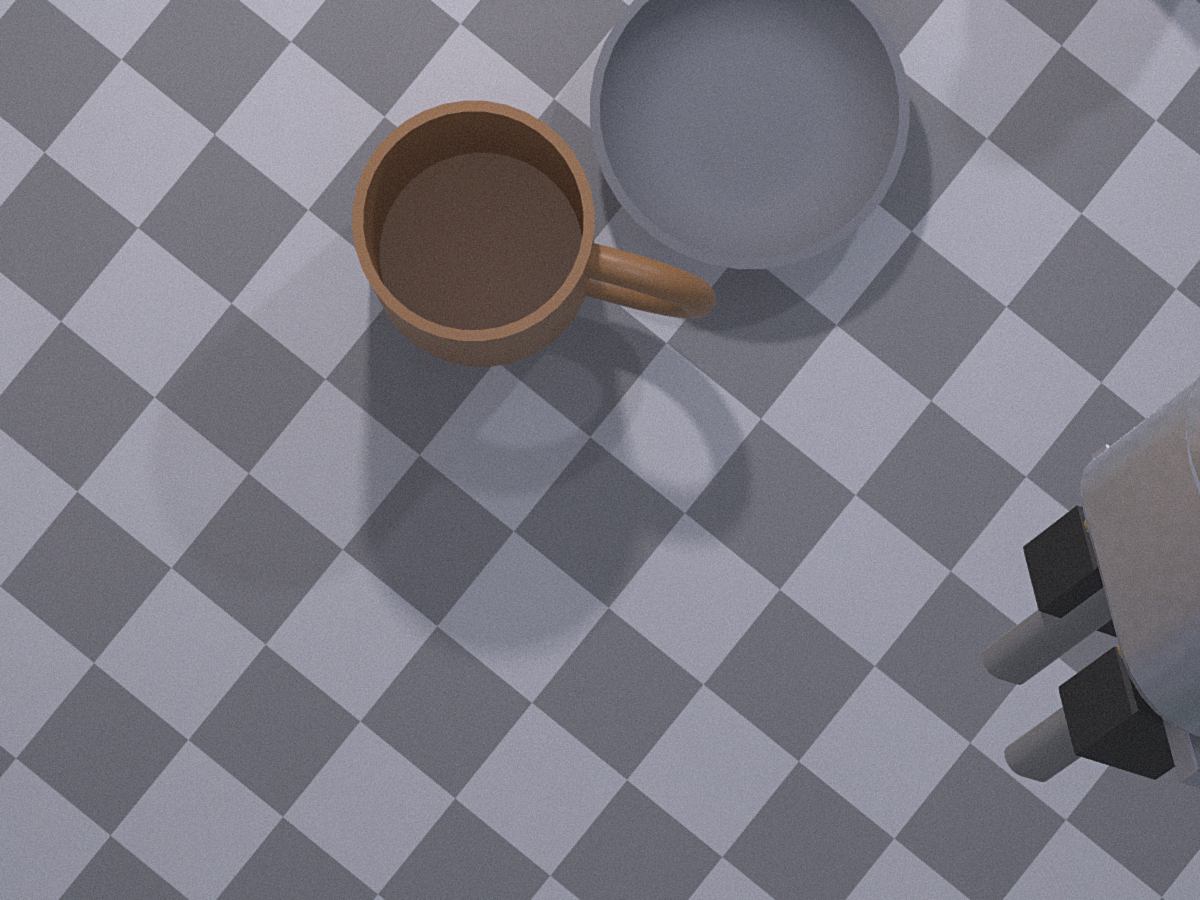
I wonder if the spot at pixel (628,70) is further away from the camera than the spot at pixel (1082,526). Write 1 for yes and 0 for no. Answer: 1
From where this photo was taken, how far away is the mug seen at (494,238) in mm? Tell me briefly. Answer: I'd estimate 962 mm.
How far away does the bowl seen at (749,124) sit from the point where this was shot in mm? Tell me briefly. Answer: It's about 965 mm away.
